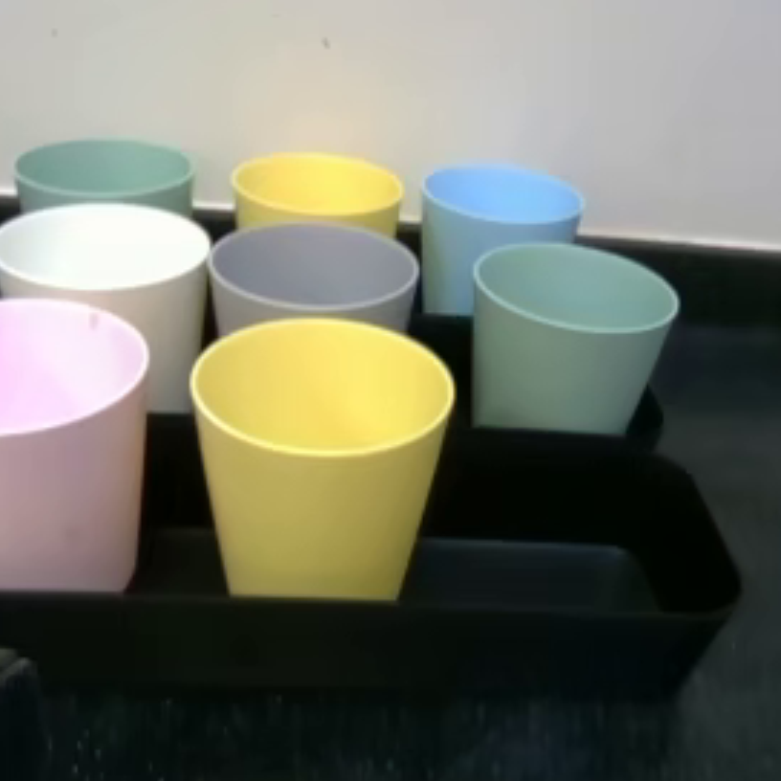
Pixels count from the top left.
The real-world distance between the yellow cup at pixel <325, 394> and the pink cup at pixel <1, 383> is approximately 4 inches.
